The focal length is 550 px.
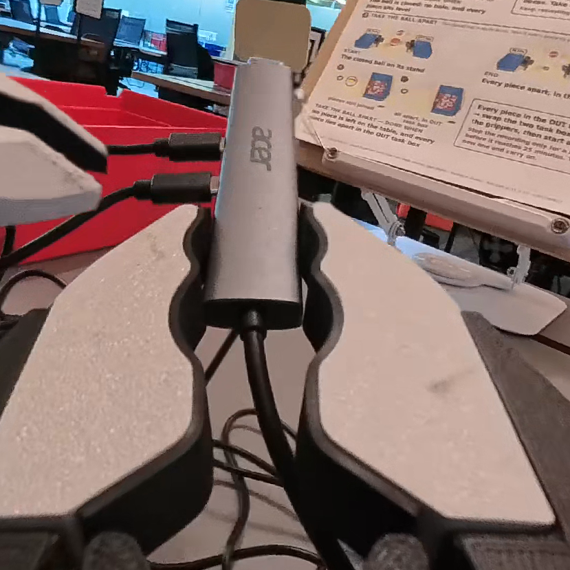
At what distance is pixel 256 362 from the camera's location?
0.357 feet

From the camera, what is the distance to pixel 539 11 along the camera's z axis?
46.6 cm

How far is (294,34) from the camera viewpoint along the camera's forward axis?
201.2 centimetres

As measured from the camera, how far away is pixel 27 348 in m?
0.084

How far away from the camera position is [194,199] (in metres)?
0.144

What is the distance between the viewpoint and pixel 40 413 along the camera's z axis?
0.245 feet

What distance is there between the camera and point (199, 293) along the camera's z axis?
4.10 inches

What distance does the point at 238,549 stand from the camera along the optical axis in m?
0.210
